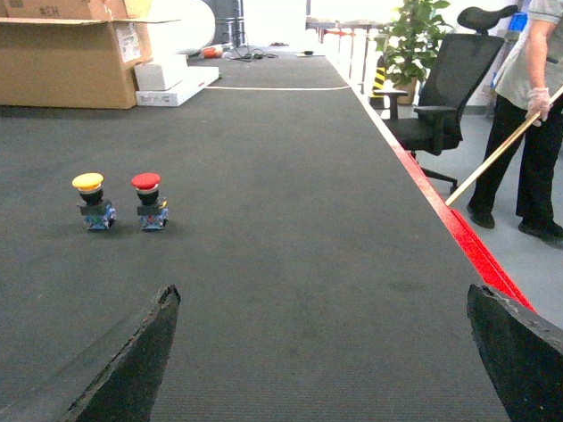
farther object (pixel [450, 391] | the red strip at [460, 240]): The red strip at [460, 240].
d(pixel [326, 371], the red strip at [460, 240]): 31 cm.
pixel [215, 50] range from camera: 226 cm.
pixel [184, 69] distance from viewpoint: 134 cm.
pixel [459, 103] or pixel [326, 371] in front: Pixel [326, 371].
